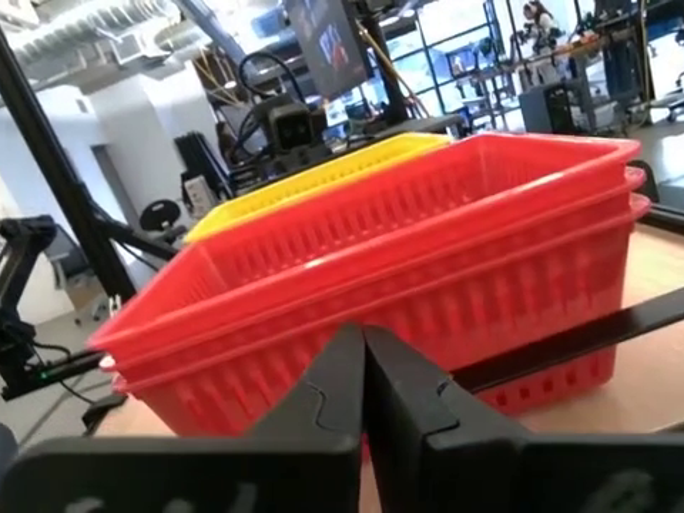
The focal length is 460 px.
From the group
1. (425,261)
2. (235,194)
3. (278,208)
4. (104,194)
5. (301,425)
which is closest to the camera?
(301,425)

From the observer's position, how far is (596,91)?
176.62 inches

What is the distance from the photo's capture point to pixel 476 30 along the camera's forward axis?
5196 mm

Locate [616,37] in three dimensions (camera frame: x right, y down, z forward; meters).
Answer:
(2.373, -1.896, 4.117)

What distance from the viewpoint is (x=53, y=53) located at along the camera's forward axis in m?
4.033

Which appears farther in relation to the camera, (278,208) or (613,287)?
(278,208)

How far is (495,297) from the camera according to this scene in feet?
0.429

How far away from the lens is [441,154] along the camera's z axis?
0.221 m

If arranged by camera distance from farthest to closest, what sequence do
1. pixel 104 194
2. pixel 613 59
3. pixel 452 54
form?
pixel 452 54 > pixel 104 194 > pixel 613 59

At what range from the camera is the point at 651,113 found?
413.8 centimetres

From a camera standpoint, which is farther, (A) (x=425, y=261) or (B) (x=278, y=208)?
(B) (x=278, y=208)

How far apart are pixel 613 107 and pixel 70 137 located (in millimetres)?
5218

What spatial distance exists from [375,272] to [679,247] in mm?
501

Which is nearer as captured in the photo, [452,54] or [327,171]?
[327,171]

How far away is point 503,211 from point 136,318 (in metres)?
0.114

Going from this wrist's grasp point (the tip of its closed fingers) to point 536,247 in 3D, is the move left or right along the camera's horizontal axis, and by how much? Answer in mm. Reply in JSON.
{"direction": "right", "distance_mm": 46}

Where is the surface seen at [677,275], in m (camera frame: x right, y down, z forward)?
(0.313, 0.018, 0.445)

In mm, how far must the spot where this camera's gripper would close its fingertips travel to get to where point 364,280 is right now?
17

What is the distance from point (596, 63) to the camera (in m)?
4.515

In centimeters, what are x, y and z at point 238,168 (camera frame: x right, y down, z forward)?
(-12.7, -10.7, 56.1)

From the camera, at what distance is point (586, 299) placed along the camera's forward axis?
134 millimetres

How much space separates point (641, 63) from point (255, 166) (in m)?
4.661

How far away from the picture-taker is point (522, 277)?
12.9cm

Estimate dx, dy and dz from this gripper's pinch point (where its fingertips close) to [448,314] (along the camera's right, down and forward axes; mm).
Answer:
(24, -3, 21)

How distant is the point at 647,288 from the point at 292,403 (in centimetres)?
47.5

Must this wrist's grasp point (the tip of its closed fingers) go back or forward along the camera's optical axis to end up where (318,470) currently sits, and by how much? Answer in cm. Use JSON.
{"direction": "back", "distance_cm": 7.4}

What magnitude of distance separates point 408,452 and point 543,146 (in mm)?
134
